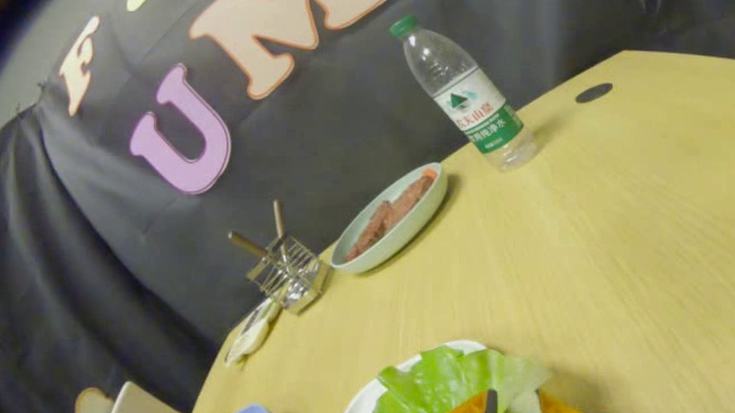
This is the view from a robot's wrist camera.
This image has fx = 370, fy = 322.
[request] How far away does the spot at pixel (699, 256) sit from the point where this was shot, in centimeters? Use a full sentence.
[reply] The range from the camera to the spot at pixel (699, 256) is 13.3 cm.
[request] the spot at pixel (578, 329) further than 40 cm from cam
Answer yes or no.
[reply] No
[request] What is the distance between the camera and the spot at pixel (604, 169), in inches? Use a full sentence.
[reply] The depth of the spot at pixel (604, 169) is 10.7 in.
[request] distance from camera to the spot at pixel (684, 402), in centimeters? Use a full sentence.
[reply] From the lens, the spot at pixel (684, 402) is about 8.5 cm away.
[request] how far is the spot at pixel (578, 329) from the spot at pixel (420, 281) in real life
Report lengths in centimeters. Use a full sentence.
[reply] The straight-line distance between the spot at pixel (420, 281) and the spot at pixel (578, 329) is 20.4 cm.
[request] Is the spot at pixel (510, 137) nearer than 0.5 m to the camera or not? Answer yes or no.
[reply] Yes
